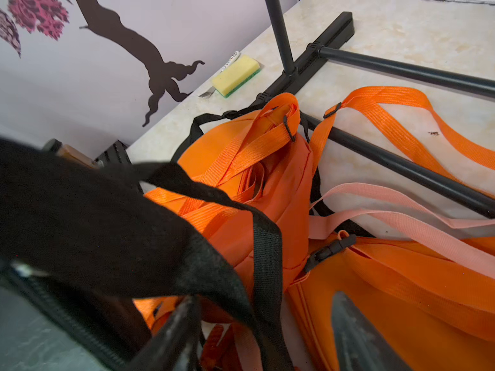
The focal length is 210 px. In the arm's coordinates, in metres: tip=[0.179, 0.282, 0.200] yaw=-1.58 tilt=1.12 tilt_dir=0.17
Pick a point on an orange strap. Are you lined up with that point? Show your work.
Orange strap: at (402, 140)
Spot straight below the gripper: (323, 333)
Error right in the image ≈ 0.148 m
Error up in the image ≈ 0.219 m
Image right, in the arm's axes = (cos(yaw), sin(yaw)) = (cos(-1.58), sin(-1.58)) = (-0.009, -1.000)
Image up, in the arm's axes = (-sin(yaw), cos(yaw)) = (1.000, -0.009)
Move = error right × image right + error up × image up = 0.148 × (-0.009, -1.000) + 0.219 × (1.000, -0.009) = (0.218, -0.150) m
New position = tip + move = (0.179, 0.282) + (0.218, -0.150) = (0.397, 0.132) m
Length of the move = √(0.218² + (-0.150)²) = 0.265 m
Lined up (within 0.02 m)? 0.265 ≥ 0.02, so no
